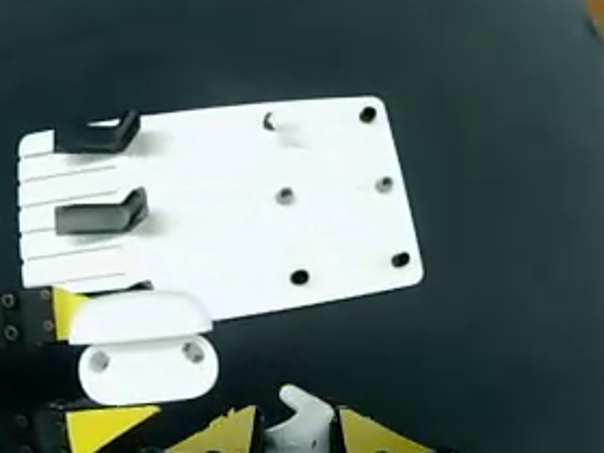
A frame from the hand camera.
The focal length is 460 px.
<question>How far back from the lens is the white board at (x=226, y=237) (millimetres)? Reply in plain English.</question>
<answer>The depth is 322 millimetres.</answer>
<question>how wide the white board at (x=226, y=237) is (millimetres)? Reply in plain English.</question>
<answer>Something like 157 millimetres.</answer>
